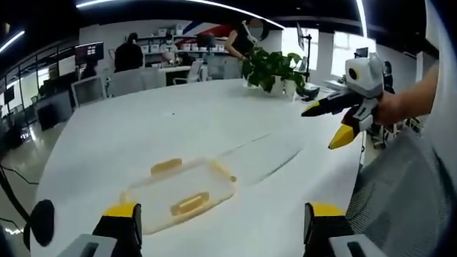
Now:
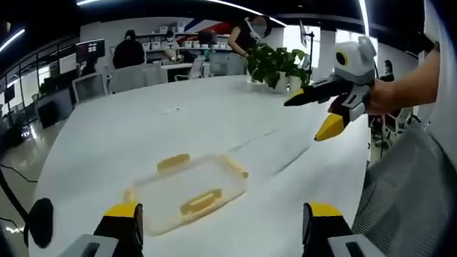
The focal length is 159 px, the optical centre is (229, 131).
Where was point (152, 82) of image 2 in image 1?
[150, 85]
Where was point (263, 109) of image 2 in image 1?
[257, 113]
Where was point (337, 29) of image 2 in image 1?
[335, 31]
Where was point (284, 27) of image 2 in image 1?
[282, 29]
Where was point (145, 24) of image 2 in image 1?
[144, 27]
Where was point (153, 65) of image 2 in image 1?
[151, 68]
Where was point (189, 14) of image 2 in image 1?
[188, 17]
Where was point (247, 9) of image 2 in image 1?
[244, 11]
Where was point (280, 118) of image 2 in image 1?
[274, 121]
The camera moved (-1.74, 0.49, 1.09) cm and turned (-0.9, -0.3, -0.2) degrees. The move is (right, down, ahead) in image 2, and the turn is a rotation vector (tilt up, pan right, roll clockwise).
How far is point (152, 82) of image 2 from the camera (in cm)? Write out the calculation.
Same point in image 1: (150, 85)
Lens distortion: too large to triangulate
Depth ≈ 124.5 cm
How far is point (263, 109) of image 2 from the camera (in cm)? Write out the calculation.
Same point in image 1: (257, 113)
Lens distortion: small
Without the rotation = (257, 113) rotated by (0.9, 0.3, 0.2) degrees = (258, 111)
Disparity in x = 258 − 263 = -5 px, too small to triangulate
Depth ≈ 58.1 cm
